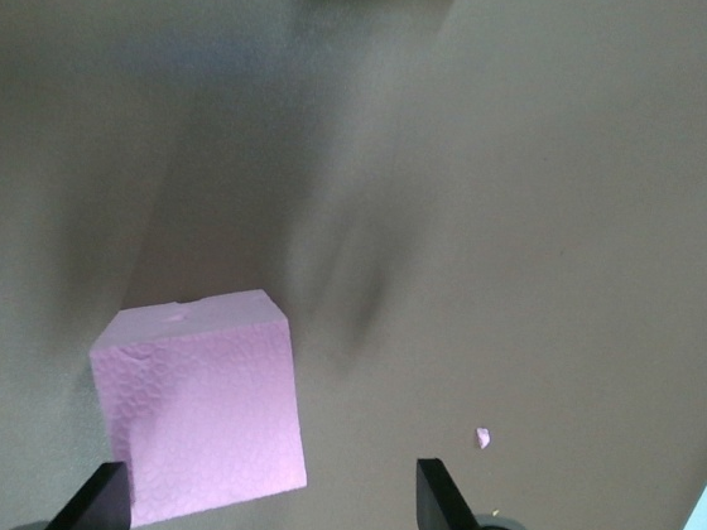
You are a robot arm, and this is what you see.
Input: Do the fingers need to come up or go down in the wrist cam's view to aim at the pink block near (195, 377)?
Output: I'd say up.
Input: Is the pink block near (195, 377) rightward of where the gripper currently is? Reply YES or NO.
Output: NO
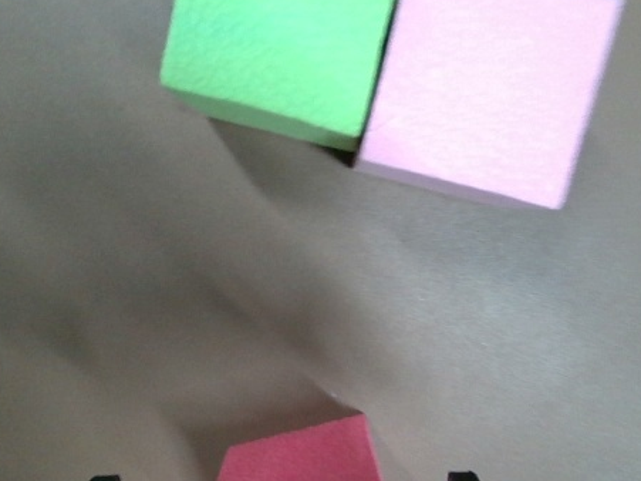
Input: Do the fingers need to come up or go down in the wrist cam's view to aim at the green block near (280, 17)?
Output: I'd say up.
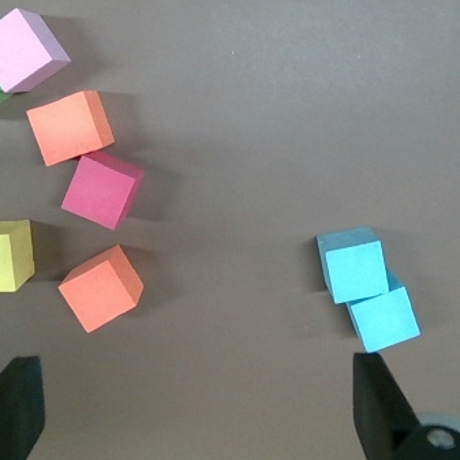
Input: Do the fingers need to come up or go down in the wrist cam's view to aim at the mauve-pink block near (19, 49)?
Output: I'd say up.
